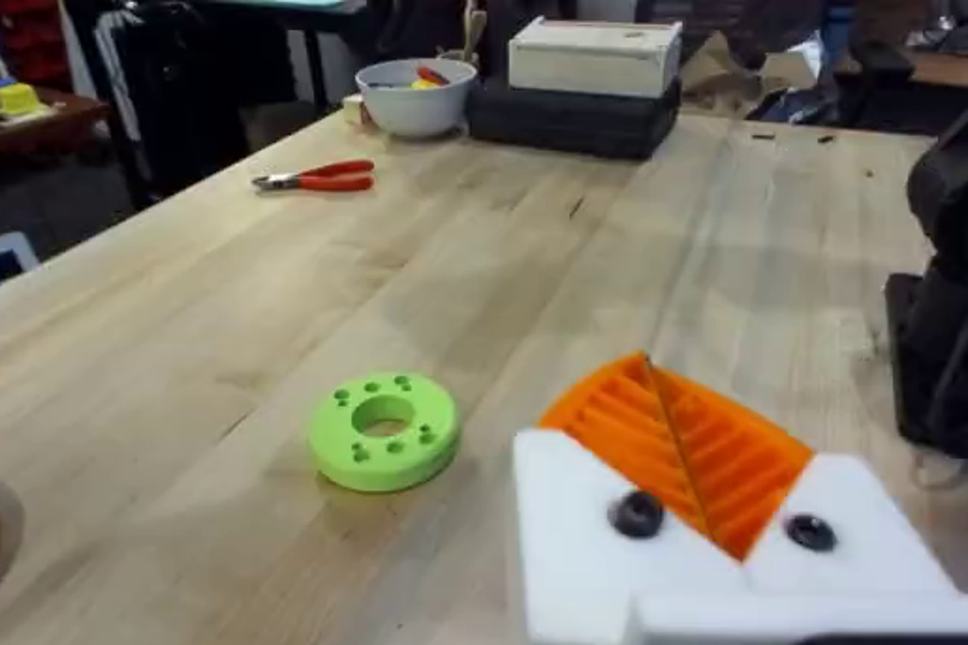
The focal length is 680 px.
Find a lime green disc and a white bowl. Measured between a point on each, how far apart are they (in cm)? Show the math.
Lime green disc: at (384, 425), depth ~ 42.3 cm
White bowl: at (418, 113), depth ~ 83.5 cm
Difference in the image plane ~ 33.3 cm
Depth difference = 83.5 - 42.3 = 41.2 cm
Total distance = sqrt(difference in the image plane**2 + depth difference**2) = sqrt(33.3**2 + 41.2**2) = 53.0 cm
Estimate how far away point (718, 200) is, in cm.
69.1
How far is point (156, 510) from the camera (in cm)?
38.0
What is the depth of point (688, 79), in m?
1.463
